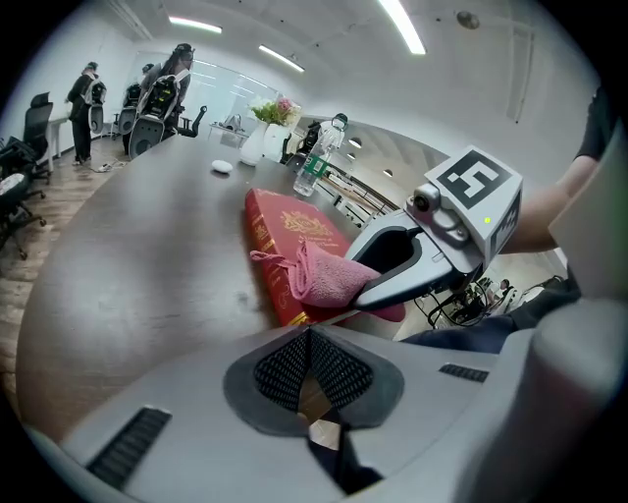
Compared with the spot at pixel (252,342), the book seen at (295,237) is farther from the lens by 13.8cm.
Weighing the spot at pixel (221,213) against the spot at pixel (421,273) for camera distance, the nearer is the spot at pixel (421,273).
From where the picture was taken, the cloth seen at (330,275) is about 11.4cm away.
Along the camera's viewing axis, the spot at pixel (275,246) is 16.9cm out.
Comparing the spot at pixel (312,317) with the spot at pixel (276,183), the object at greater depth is the spot at pixel (276,183).
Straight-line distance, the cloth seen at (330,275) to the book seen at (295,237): 11.1cm.
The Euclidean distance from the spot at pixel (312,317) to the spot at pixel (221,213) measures 23.8cm.
